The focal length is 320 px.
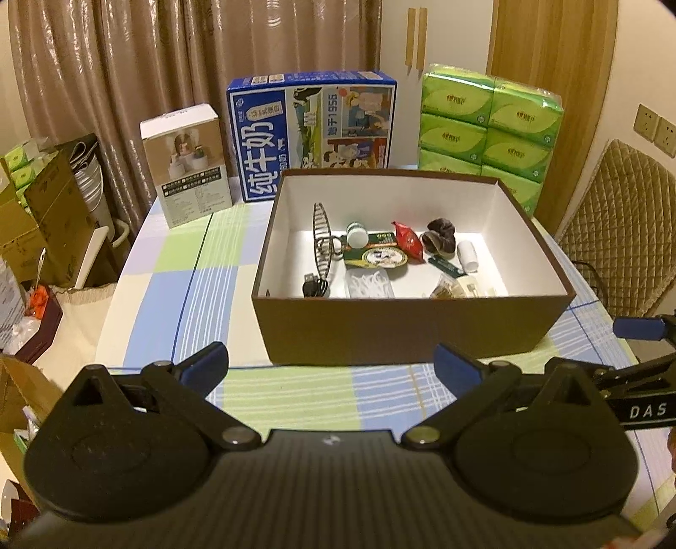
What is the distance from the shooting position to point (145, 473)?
0.042 m

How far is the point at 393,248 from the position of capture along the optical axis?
0.464 m

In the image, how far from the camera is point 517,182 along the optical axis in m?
0.521

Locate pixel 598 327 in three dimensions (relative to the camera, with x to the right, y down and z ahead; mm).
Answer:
(430, 94, 364)

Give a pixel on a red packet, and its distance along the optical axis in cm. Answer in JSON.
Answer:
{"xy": [408, 241], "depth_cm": 44.8}

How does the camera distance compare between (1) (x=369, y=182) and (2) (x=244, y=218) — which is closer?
(1) (x=369, y=182)

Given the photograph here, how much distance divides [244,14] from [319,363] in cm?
140.1

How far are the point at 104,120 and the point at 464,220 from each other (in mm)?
1507

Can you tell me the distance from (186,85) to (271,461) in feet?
4.778

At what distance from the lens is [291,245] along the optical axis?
492mm

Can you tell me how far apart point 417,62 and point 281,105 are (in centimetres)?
65.4

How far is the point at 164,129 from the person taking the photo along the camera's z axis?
419 millimetres

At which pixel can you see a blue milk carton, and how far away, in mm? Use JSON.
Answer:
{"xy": [313, 135], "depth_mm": 505}

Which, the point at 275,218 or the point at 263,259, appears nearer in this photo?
the point at 263,259

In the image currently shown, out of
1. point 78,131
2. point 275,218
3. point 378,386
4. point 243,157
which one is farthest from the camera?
point 78,131

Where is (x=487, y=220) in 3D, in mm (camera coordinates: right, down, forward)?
(267, -82, 487)

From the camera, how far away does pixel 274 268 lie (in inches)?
14.22

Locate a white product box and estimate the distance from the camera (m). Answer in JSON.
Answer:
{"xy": [186, 165], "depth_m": 0.468}

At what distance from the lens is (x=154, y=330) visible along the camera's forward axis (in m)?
0.372

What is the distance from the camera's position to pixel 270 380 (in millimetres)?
335

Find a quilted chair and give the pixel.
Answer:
(621, 228)

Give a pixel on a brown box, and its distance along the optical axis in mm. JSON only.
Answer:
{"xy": [406, 330], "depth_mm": 296}

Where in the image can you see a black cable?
(315, 287)
